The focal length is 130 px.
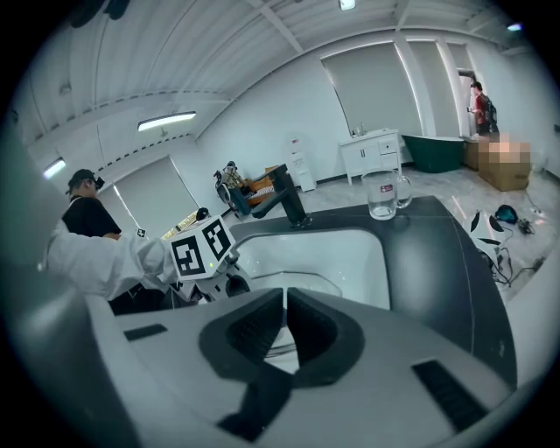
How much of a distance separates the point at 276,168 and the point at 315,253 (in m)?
0.256

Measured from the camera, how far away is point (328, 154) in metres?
2.507

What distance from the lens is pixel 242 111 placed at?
247.2 cm

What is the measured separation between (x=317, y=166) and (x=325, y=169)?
0.600ft

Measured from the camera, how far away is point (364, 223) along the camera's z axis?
291 millimetres

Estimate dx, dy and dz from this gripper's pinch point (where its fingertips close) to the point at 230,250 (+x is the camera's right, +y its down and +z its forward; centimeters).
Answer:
(-8.8, -0.7, 10.7)

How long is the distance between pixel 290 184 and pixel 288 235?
15.4 centimetres

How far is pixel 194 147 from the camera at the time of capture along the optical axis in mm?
3309

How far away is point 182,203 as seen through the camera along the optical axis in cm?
319.1

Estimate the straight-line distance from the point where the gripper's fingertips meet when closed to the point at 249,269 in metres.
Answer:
0.376

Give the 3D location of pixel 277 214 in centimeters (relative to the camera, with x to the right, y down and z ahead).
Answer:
(-15.8, -16.5, 245.7)

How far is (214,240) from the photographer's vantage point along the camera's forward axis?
18.0 centimetres

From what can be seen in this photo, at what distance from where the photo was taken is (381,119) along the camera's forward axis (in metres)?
1.770

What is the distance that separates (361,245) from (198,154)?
4847 mm

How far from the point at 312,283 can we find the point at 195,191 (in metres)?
4.347

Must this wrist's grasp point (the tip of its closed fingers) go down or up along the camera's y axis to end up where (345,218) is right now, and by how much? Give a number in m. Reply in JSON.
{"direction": "up", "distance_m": 0.067}

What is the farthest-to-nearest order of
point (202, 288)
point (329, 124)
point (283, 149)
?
point (283, 149)
point (329, 124)
point (202, 288)

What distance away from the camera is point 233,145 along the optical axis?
10.138 ft

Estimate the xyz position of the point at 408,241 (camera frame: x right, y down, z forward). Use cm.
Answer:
(23.1, 3.3, 19.6)

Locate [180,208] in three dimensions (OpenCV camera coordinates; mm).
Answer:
(-3003, -425, 3157)

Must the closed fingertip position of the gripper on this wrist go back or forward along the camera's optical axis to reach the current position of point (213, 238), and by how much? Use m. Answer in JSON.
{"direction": "forward", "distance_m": 0.071}

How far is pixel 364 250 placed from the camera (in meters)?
0.287

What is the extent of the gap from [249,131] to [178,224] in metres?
3.131

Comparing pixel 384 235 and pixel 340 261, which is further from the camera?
pixel 340 261

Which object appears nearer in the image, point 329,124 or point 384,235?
point 384,235

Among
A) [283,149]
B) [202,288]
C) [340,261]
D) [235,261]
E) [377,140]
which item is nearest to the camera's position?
[202,288]

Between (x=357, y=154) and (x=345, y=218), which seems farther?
(x=357, y=154)
